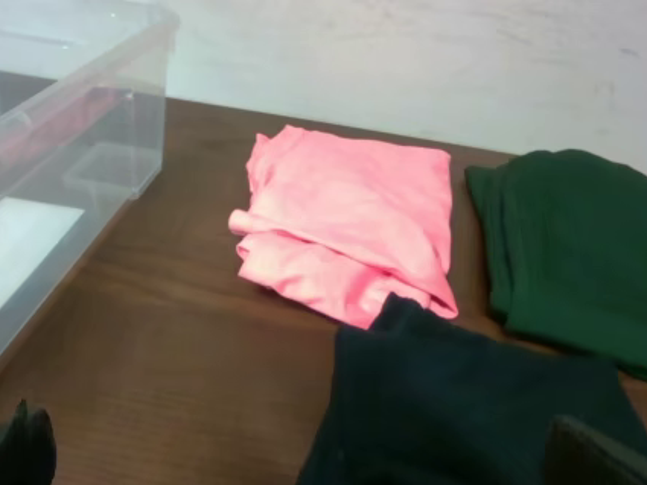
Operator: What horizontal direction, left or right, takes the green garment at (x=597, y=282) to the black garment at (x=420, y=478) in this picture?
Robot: Left
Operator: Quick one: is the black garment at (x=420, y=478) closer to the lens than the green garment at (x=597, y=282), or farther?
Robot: Closer
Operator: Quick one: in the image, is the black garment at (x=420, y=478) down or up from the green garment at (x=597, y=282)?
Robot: Down
